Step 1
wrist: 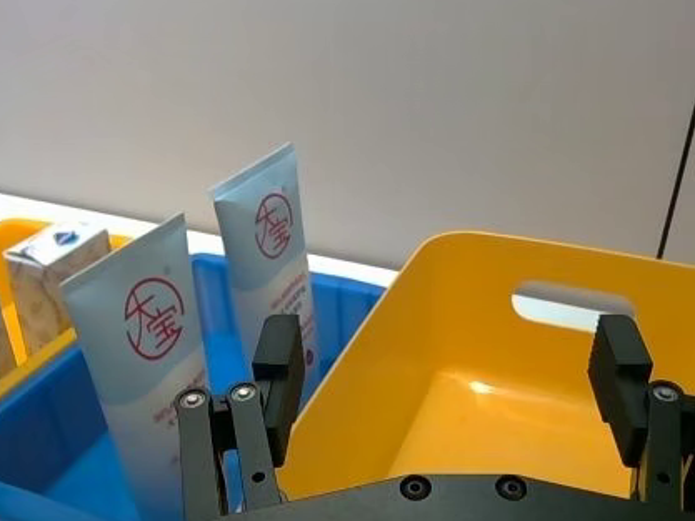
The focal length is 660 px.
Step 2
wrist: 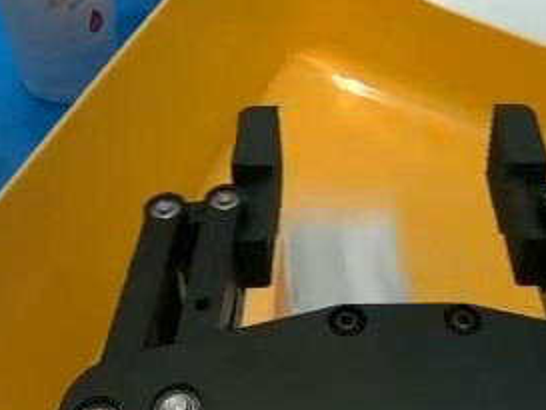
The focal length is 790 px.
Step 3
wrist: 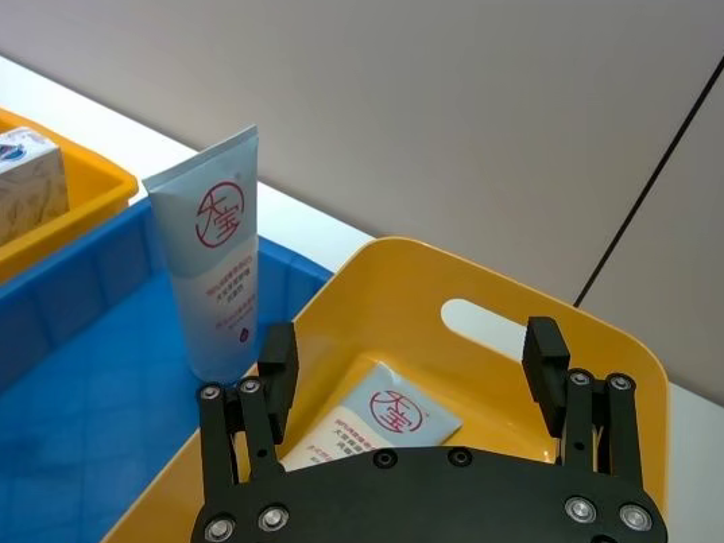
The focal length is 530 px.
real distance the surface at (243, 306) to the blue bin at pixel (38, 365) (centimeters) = 16
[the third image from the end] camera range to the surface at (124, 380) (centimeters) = 30
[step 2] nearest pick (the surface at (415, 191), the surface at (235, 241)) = surface at (235, 241)
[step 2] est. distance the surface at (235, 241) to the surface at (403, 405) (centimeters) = 5
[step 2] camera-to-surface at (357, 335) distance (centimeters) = 13
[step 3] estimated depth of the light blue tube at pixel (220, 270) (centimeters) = 31
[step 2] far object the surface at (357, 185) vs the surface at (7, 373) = surface at (357, 185)
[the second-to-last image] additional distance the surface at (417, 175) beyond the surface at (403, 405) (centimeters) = 25
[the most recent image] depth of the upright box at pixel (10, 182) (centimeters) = 36
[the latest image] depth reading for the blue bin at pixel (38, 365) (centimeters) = 38
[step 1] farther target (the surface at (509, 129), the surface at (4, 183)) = surface at (4, 183)
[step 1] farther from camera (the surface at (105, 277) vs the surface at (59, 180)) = surface at (59, 180)
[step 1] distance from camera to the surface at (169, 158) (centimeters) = 65
